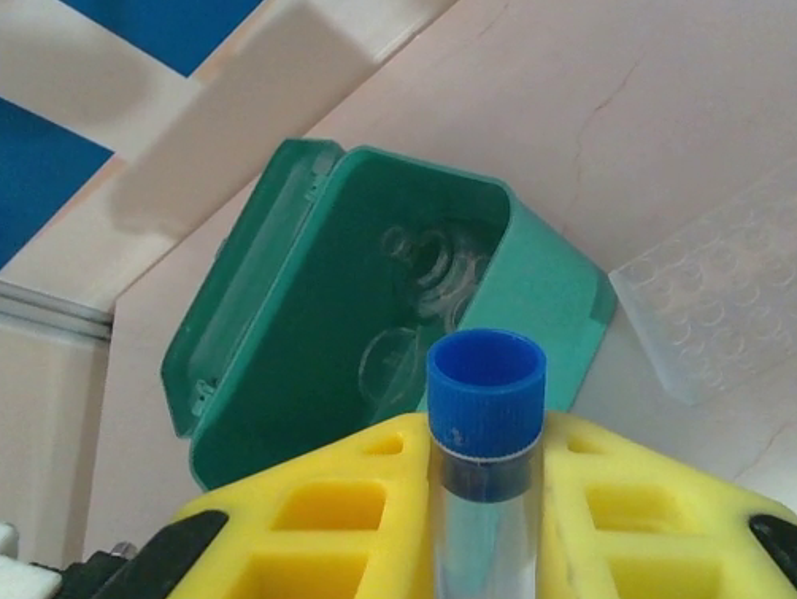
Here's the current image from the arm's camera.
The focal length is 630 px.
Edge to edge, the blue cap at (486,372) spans 0.015 m.
